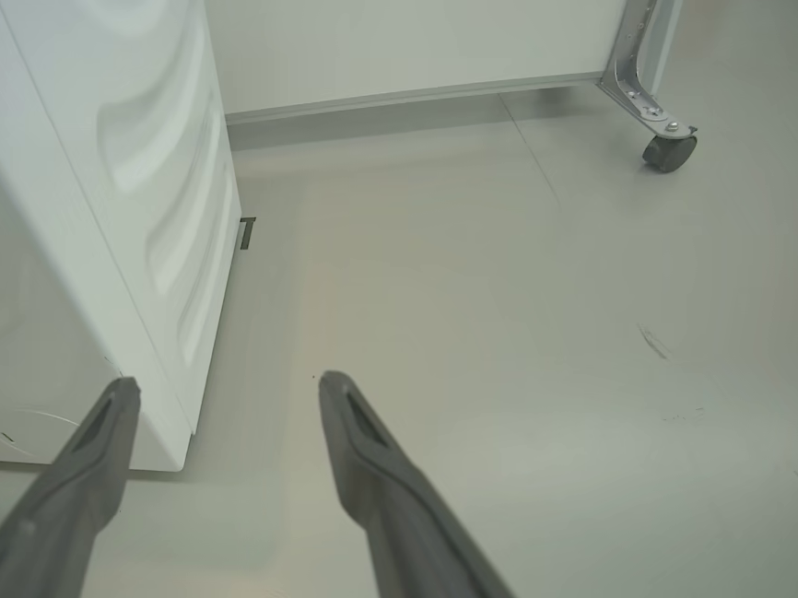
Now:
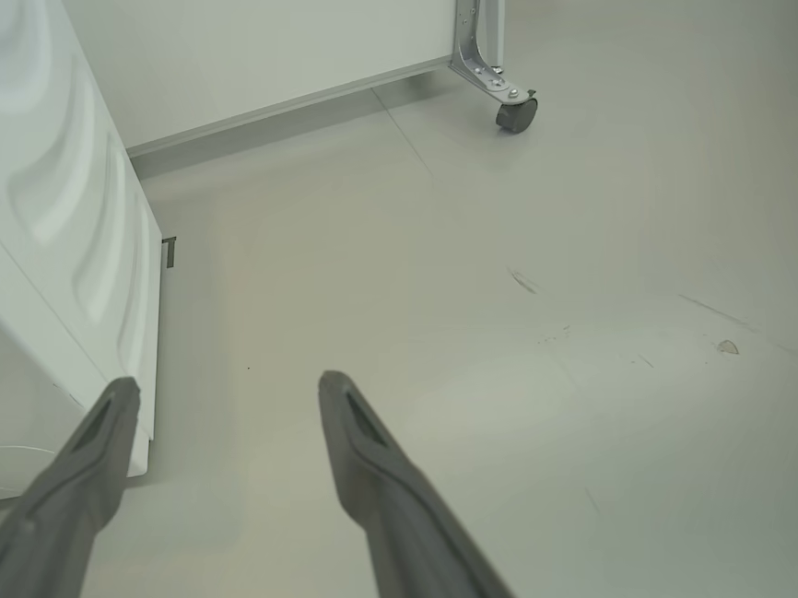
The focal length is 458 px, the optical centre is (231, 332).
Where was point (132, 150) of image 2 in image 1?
[230, 117]
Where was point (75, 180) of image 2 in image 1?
[168, 130]
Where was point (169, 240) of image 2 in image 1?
[247, 220]
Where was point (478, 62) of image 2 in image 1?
[633, 85]
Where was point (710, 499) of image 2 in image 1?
out of view
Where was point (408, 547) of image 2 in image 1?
on the gripper
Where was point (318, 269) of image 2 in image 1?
[410, 283]
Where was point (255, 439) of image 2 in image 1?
[308, 461]
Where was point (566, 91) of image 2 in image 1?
[728, 136]
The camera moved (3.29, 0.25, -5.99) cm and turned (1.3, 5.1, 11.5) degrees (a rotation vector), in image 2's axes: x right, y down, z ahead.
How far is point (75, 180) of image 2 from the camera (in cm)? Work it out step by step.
Match in image 1: (168, 130)
Lens distortion: small
With the camera's turn undone = (168, 130) rotated by (-1.3, -5.1, -11.5) degrees = (88, 159)
Disparity in y = 159 − 180 = -21 px
Pixels from centre = 159 − 332 = -173 px
Depth = (focal length × move down − pixels from centre × move ahead) ÷ disparity = (458 × 0.25 − (-173) × (-5.99)) ÷ (-21) = (114.5 − 1036.27) ÷ (-21) = -921.77 ÷ (-21) = 43.9 cm
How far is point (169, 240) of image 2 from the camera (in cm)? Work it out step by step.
Match in image 1: (247, 220)
Lens distortion: small
With the camera's turn undone = (247, 220) rotated by (-1.3, -5.1, -11.5) degrees = (185, 234)
Disparity in x = 185 − 169 = 16 px
Pixels from centre = 185 − 231 = -46 px
Depth = (focal length × move right − pixels from centre × move ahead) ÷ disparity = (458 × 3.29 − (-46) × (-5.99)) ÷ 16 = (1506.82 − 275.54) ÷ 16 = 1231.28 ÷ 16 = 77.0 cm
